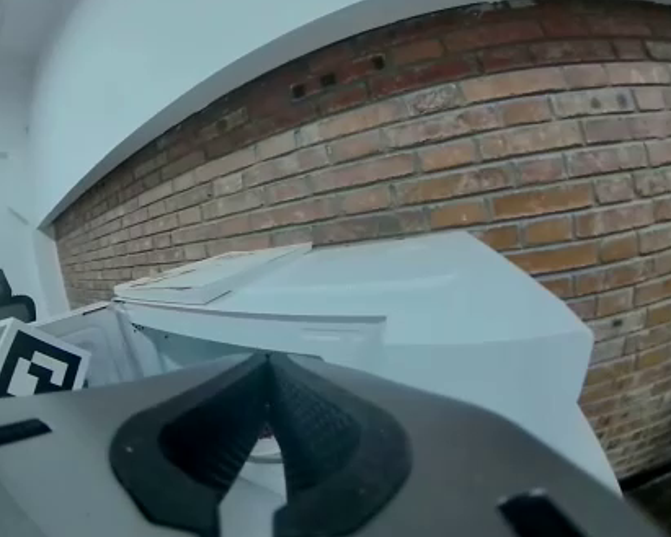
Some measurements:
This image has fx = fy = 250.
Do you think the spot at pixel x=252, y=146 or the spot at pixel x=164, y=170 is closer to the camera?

the spot at pixel x=252, y=146

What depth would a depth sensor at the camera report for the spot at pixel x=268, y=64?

approximately 418 mm

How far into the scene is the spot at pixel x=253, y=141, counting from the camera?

approximately 548 mm

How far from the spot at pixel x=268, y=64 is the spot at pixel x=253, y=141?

approximately 192 mm

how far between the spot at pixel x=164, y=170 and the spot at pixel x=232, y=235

approximately 372 mm

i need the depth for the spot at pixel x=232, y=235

approximately 641 mm

